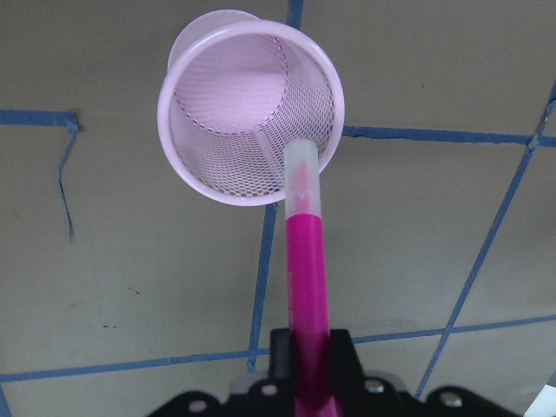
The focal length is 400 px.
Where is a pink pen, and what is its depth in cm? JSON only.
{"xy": [309, 326], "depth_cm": 14.7}
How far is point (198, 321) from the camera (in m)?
0.386
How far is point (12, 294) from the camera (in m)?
0.324
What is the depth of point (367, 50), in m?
0.289
